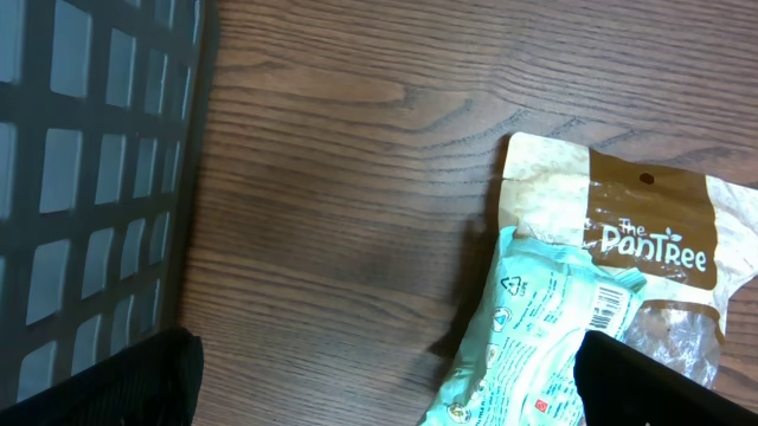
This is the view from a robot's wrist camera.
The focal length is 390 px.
Ranked by vertical place in the image, with rank 1 nearest the top edge, which of the teal packet at 553,297 or the PanTree pouch at 659,219 has the higher-numbered rank?
the teal packet
Turning the camera which way, left or right, would succeed in moving the PanTree pouch at 659,219 toward the centre of the frame?
right
Pushing the teal packet at 553,297 from its right side in the image, would it travel toward the edge or the middle of the photo?
the middle
